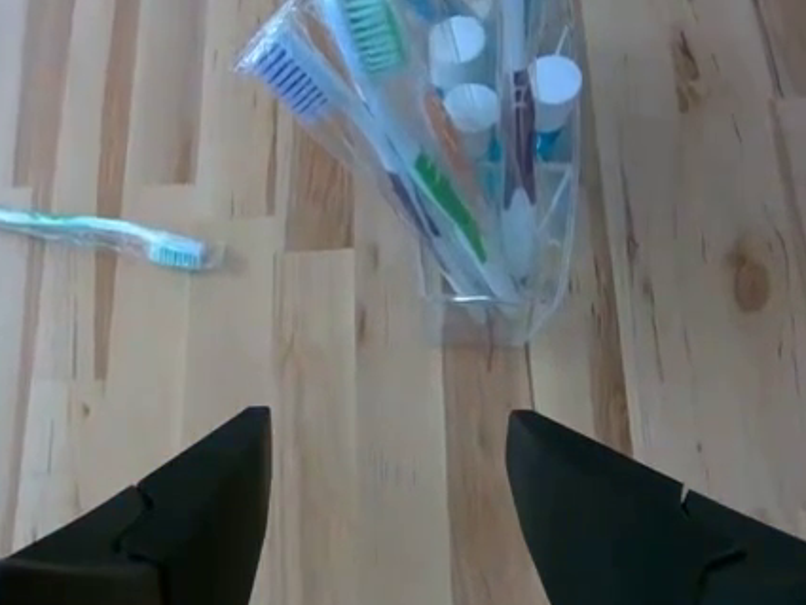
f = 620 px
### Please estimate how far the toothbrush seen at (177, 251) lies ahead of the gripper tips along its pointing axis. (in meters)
About 0.230 meters, forward only.

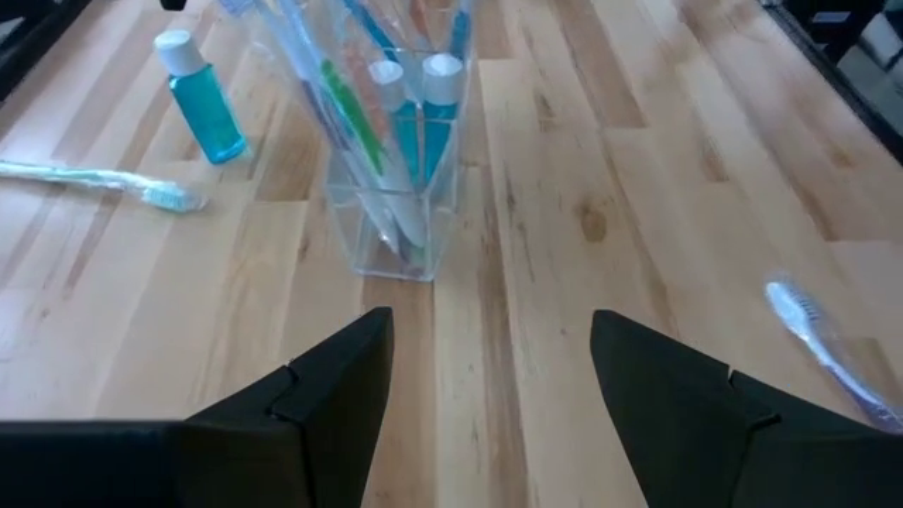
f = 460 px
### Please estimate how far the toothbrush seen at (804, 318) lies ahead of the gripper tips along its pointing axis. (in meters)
About 0.141 meters, forward only.

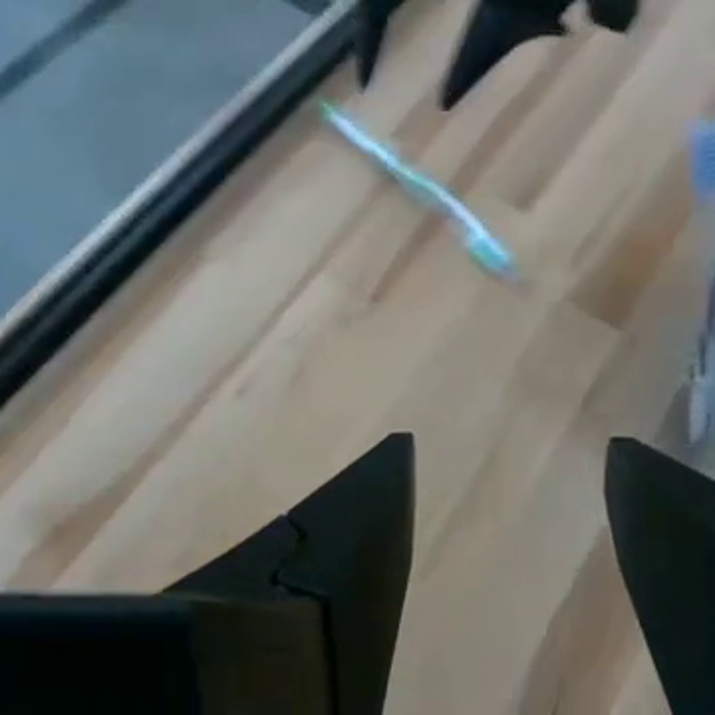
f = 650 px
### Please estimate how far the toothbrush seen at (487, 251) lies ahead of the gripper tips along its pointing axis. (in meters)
About 0.307 meters, forward only.

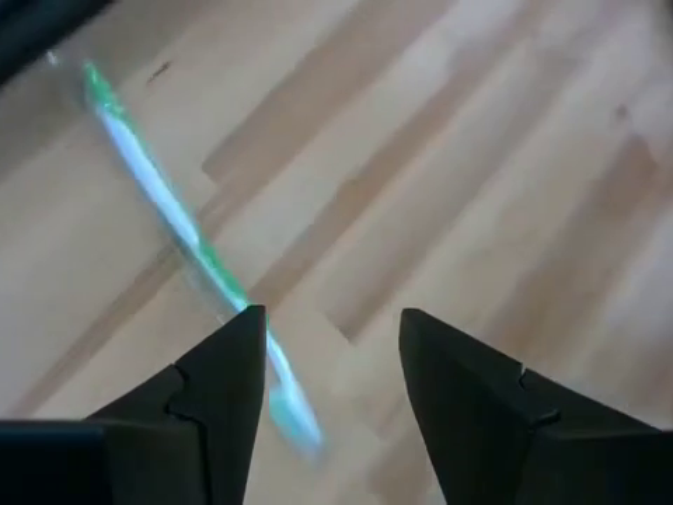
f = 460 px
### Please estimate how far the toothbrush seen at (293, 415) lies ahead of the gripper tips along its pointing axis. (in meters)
About 0.068 meters, forward only.

